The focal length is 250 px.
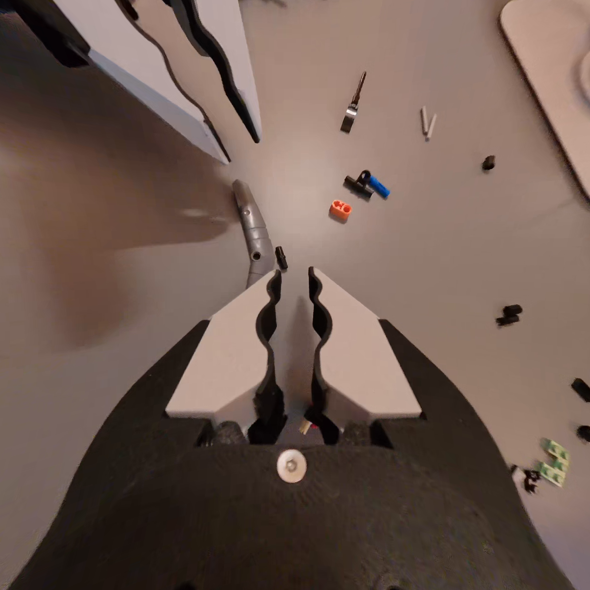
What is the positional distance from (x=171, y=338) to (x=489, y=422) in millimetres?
222

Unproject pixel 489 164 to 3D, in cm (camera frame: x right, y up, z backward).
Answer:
(15.7, 10.5, -20.0)

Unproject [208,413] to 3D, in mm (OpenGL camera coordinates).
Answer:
(-22, -30, -63)

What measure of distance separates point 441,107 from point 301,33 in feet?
0.442

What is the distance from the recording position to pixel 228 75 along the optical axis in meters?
0.118

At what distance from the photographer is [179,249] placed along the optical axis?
170 mm

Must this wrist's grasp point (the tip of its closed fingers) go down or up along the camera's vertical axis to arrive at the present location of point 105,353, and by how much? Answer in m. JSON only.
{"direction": "down", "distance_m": 0.051}

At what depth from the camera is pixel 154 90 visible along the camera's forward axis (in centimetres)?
10.9

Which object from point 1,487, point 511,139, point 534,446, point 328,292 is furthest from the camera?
point 511,139

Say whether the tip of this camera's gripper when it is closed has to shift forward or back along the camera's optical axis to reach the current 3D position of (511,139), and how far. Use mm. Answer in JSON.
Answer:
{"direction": "forward", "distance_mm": 61}

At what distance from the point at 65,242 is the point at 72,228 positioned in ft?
0.034

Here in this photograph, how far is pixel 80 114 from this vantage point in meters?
0.179

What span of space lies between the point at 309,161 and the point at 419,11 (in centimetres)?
19.3

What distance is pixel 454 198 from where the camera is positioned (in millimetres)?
199

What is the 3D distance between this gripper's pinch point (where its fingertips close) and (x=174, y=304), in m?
0.084

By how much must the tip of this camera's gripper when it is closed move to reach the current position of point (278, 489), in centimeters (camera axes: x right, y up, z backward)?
(-0.4, -5.1, 10.6)

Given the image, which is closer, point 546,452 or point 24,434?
point 24,434

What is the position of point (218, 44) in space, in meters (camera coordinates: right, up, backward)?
(-0.034, 0.113, -0.111)

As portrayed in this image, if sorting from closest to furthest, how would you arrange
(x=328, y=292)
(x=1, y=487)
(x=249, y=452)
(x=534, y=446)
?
(x=249, y=452)
(x=328, y=292)
(x=1, y=487)
(x=534, y=446)

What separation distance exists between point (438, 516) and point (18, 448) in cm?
21.3

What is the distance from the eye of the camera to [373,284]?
7.08 inches

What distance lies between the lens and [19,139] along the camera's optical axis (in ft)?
0.562

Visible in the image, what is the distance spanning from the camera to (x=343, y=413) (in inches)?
2.74

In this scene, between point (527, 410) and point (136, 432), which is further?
point (527, 410)

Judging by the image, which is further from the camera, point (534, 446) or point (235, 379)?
point (534, 446)

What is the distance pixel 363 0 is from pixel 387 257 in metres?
0.242

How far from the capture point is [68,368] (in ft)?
0.495
